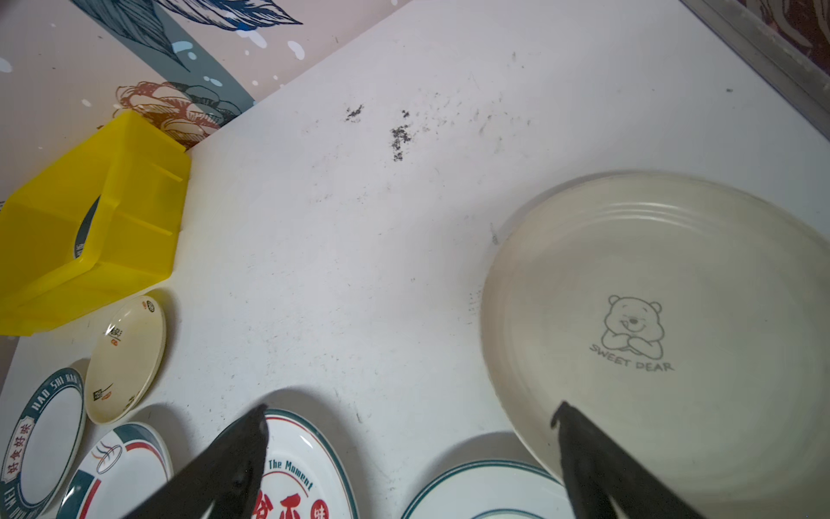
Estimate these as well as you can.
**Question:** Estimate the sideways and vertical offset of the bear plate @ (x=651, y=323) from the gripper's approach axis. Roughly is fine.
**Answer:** Right 163 millimetres, down 40 millimetres

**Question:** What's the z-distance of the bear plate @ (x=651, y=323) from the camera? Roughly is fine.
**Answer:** About 197 millimetres

